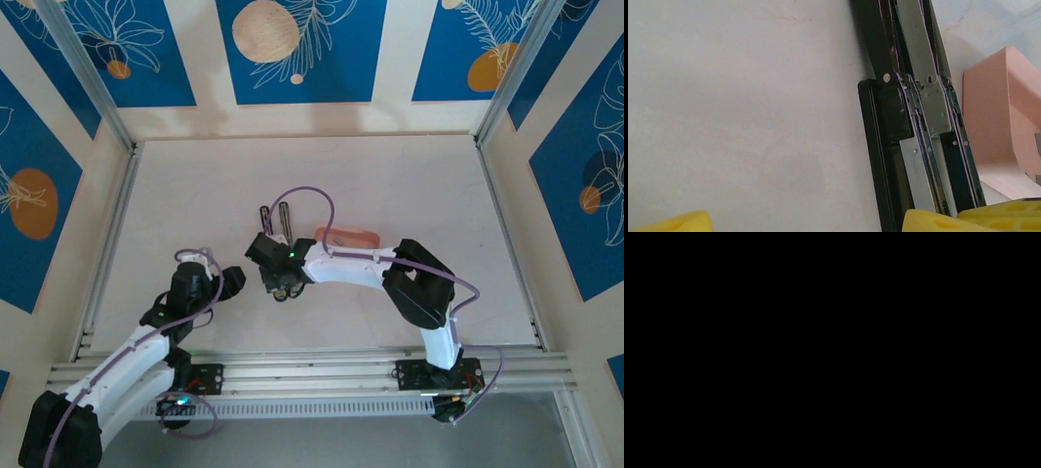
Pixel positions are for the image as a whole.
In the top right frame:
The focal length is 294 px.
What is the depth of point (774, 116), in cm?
16.6
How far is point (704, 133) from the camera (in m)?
0.142
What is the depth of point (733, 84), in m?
0.157
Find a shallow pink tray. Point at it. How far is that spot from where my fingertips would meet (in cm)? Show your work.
Where the fingertips would meet: pixel (807, 225), depth ≈ 9.4 cm
Shallow pink tray: pixel (996, 109), depth ≈ 23.9 cm
Ahead = object depth - fingertip depth = 23.9 - 9.4 = 14.5 cm
Right of the fingertips ≈ 15.8 cm
Down from the fingertips ≈ -4.0 cm
Straight-line distance = √(ahead² + right² + down²) = √(14.5² + 15.8² + (-4.0)²) = 21.8 cm
